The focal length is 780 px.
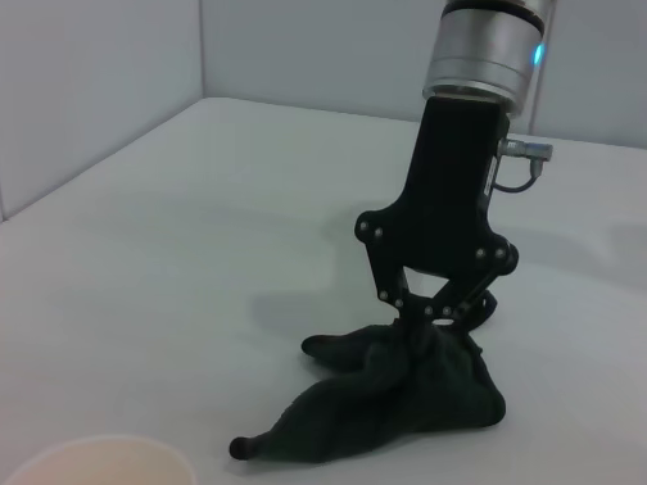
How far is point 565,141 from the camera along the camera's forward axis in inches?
34.47

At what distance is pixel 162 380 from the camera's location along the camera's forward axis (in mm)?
466

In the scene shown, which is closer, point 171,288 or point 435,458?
point 435,458

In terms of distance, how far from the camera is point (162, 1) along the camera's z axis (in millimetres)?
834

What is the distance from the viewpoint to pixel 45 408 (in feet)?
1.434

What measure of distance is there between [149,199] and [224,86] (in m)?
0.306

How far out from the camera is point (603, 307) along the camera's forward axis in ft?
1.863

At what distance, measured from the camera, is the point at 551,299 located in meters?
0.574

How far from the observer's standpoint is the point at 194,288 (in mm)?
564

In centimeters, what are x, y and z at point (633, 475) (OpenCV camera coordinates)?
(16.3, 12.3, 41.6)

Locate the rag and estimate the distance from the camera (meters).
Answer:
(394, 397), 0.425 meters

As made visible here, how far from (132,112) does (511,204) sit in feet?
1.286

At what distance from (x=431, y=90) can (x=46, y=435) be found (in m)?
0.274

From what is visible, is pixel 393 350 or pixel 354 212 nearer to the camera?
pixel 393 350

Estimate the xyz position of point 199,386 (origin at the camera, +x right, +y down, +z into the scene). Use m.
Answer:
(-0.074, 0.086, 0.462)

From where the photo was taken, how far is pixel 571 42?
83.0cm

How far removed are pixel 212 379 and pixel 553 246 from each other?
0.321 m

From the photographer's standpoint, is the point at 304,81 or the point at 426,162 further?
the point at 304,81
